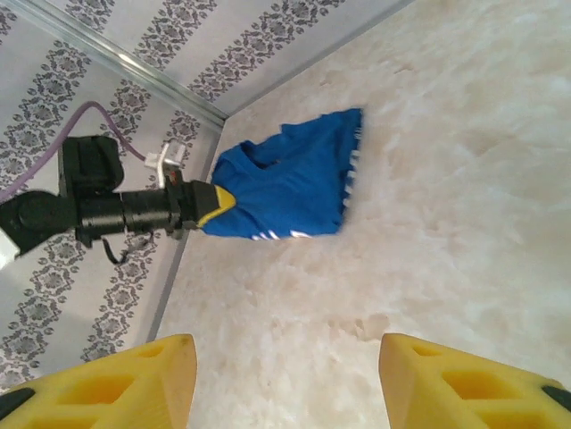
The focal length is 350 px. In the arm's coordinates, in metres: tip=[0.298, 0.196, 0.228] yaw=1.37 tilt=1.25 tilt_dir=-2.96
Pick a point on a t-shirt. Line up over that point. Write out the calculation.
T-shirt: pixel (290, 182)
Spot straight below the gripper: (557, 413)
Gap right in the picture ≈ -0.177 m
Gap up in the picture ≈ 0.273 m
Picture right, in the arm's axes = (cos(yaw), sin(yaw)) = (cos(1.37), sin(1.37)) = (0.199, 0.980)
Picture up, in the arm's axes = (-sin(yaw), cos(yaw)) = (-0.980, 0.199)
Move = gap right * picture right + gap up * picture up = -0.177 * (0.199, 0.980) + 0.273 * (-0.980, 0.199) = (-0.303, -0.119) m
Target = tip + move = (0.298, 0.196) + (-0.303, -0.119) = (-0.005, 0.077) m
Distance to move = sqrt((-0.303)^2 + (-0.119)^2) = 0.326 m
Lined up before moving (within 0.02 m)? 0.326 >= 0.02, so no
